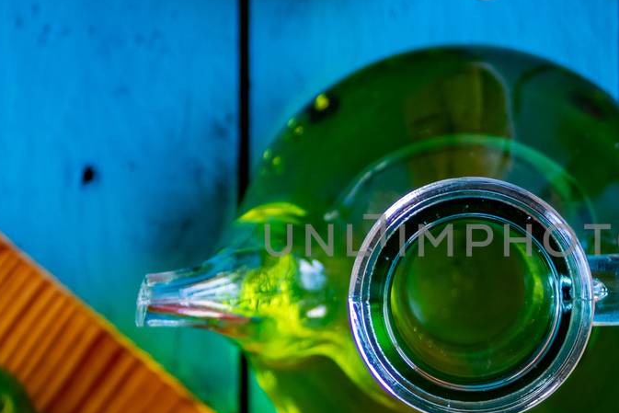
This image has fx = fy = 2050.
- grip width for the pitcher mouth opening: 5.7 centimetres
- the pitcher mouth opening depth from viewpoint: 48.4 centimetres
